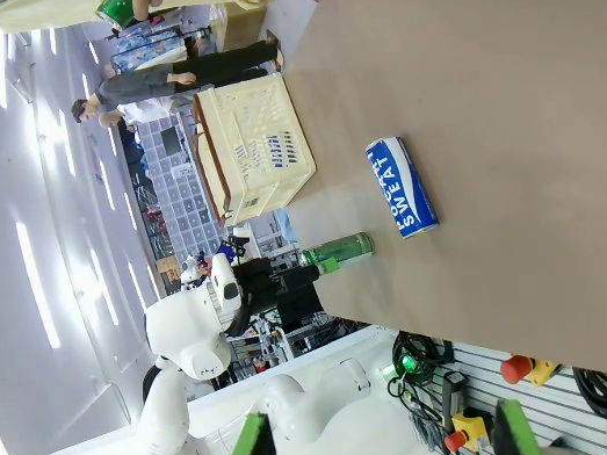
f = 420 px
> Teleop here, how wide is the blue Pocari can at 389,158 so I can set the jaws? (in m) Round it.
0.05 metres
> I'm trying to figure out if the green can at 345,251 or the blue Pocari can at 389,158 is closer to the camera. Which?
the blue Pocari can
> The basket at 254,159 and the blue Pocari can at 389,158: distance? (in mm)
384 millimetres
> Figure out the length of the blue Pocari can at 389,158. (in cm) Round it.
13 centimetres
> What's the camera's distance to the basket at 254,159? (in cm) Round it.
79 centimetres
